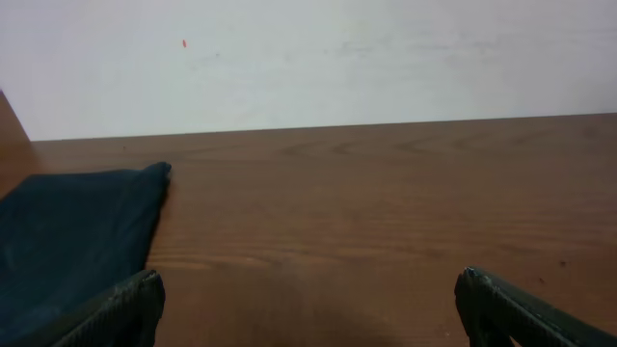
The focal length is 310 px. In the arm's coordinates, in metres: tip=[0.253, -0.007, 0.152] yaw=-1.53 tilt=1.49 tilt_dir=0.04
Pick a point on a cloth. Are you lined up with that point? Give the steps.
Cloth: at (80, 217)
Spot straight below the gripper: below the picture
Error right in the picture ≈ -0.281 m
Error up in the picture ≈ 0.229 m
Picture right, in the arm's axes = (cos(yaw), sin(yaw)) = (cos(-1.53), sin(-1.53)) = (0.041, -0.999)
Picture up, in the arm's axes = (-sin(yaw), cos(yaw)) = (0.999, 0.041)
Move = error right * picture right + error up * picture up = -0.281 * (0.041, -0.999) + 0.229 * (0.999, 0.041) = (0.217, 0.290) m
Goal = tip + move = (0.253, -0.007) + (0.217, 0.290) = (0.470, 0.283) m
Length of the move = sqrt(0.217^2 + 0.290^2) = 0.362 m
Lined up (within 0.02 m)? 0.362 >= 0.02, so no
